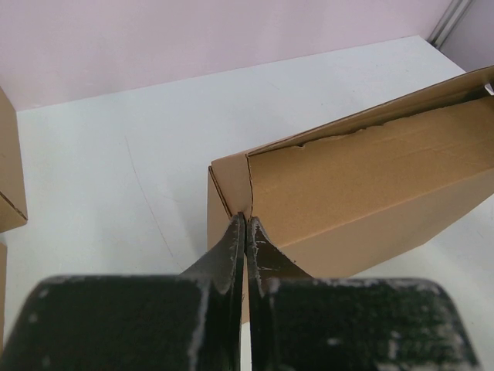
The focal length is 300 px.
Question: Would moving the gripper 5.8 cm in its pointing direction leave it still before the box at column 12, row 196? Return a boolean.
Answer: True

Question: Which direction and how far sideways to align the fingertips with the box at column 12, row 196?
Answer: Approximately 0.242 m to the left.

